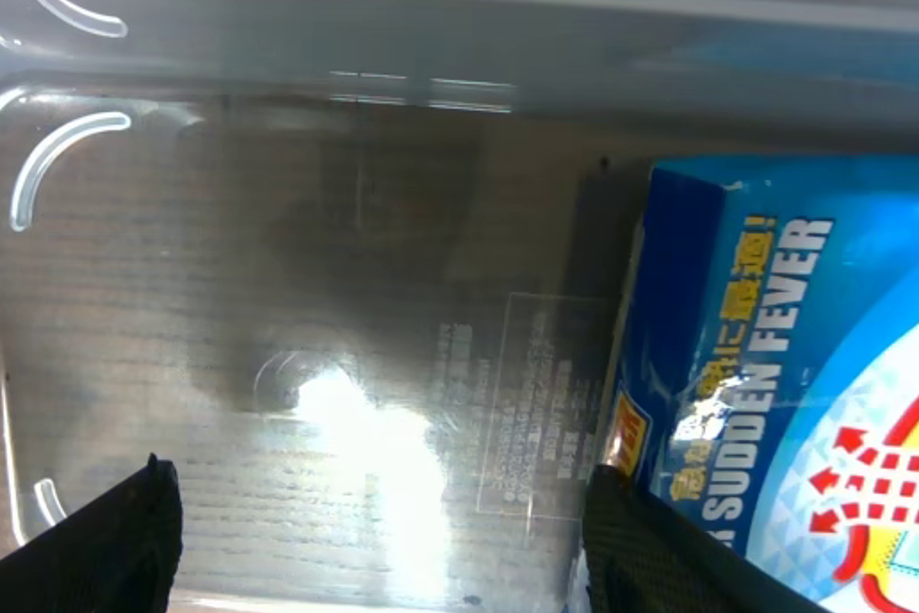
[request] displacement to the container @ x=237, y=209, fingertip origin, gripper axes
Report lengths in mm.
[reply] left 27, up 41, forward 34
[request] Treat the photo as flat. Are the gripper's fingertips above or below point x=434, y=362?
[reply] below
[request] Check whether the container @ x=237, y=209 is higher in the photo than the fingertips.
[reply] yes
